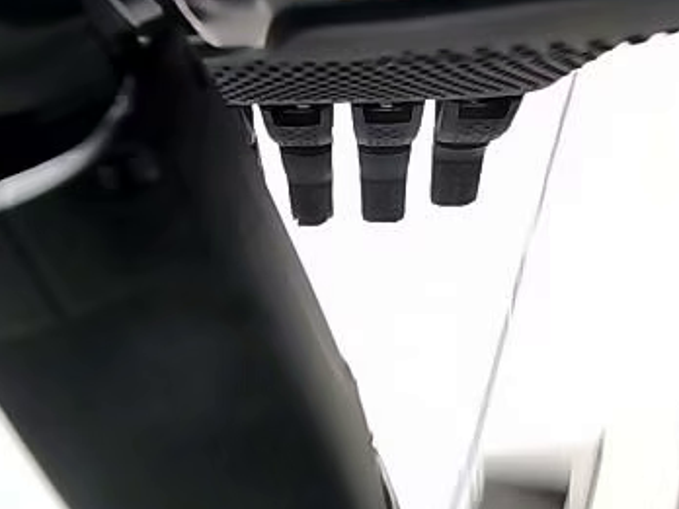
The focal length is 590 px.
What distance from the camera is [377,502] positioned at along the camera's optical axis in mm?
81

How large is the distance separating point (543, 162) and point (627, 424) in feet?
1.951

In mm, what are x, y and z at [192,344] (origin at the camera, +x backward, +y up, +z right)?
(-59, -9, -15)

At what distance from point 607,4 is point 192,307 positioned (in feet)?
0.157

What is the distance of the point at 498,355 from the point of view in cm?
69.4

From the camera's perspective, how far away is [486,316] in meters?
0.715

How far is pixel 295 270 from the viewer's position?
7.0 cm

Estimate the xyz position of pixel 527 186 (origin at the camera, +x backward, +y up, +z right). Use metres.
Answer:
(-0.761, 0.089, 0.243)

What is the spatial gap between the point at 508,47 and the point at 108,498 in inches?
2.55

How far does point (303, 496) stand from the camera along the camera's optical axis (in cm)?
7.1

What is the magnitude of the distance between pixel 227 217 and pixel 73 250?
0.047ft

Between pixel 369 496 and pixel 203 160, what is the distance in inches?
1.98

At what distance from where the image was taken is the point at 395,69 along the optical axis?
0.247ft

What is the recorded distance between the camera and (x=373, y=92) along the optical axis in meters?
0.088

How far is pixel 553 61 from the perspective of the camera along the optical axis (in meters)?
0.069

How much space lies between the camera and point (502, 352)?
69.0 cm

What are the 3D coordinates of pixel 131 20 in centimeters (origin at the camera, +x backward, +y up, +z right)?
(-5.3, 2.1, -1.9)

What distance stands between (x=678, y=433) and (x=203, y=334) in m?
0.175
